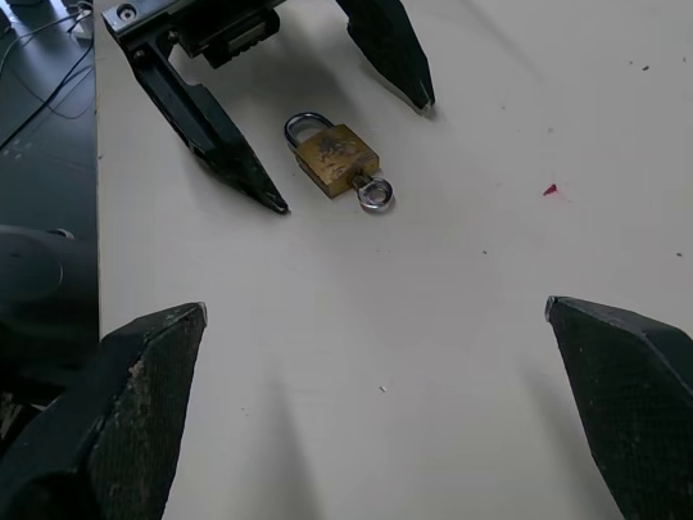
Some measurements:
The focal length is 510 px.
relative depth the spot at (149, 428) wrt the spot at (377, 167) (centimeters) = -11.8
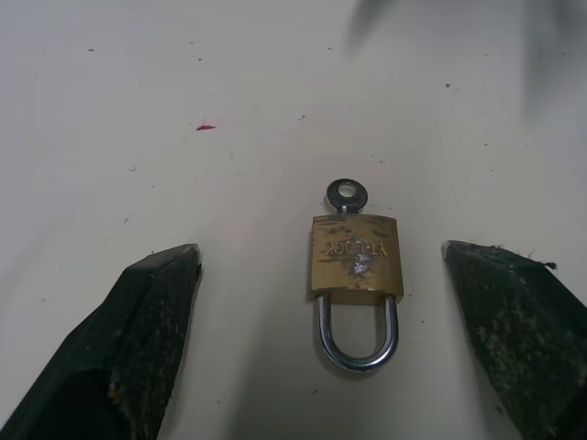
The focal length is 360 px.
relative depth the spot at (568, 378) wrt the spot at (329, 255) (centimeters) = -3.7
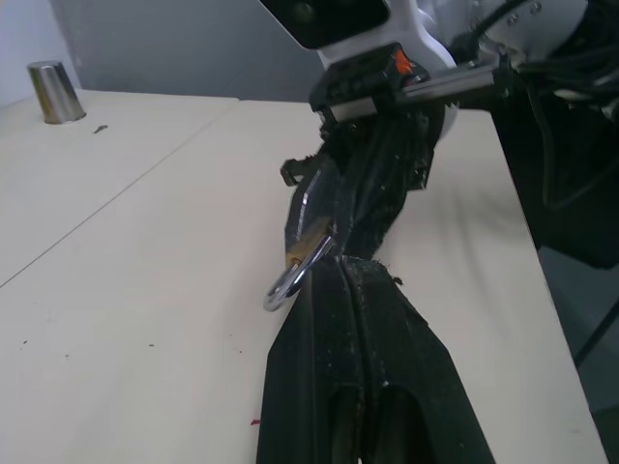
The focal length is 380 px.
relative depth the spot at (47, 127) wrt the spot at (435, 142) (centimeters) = 35.4
